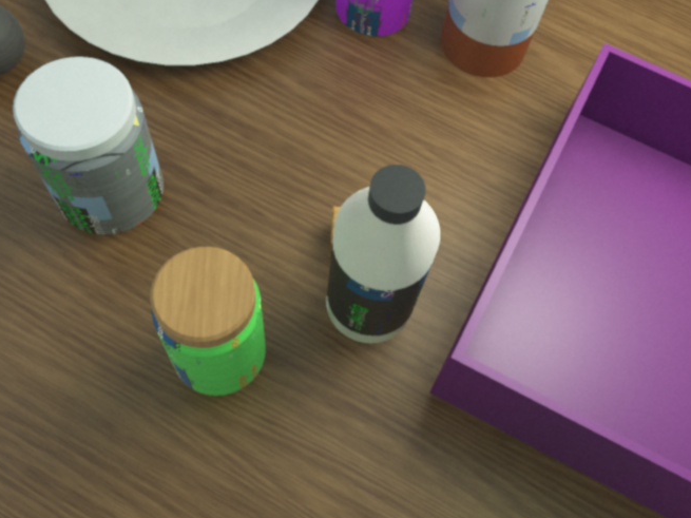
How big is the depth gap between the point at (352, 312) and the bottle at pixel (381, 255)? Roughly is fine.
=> About 68 mm
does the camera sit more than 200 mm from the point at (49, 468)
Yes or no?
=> Yes
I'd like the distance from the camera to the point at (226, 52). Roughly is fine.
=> About 608 mm
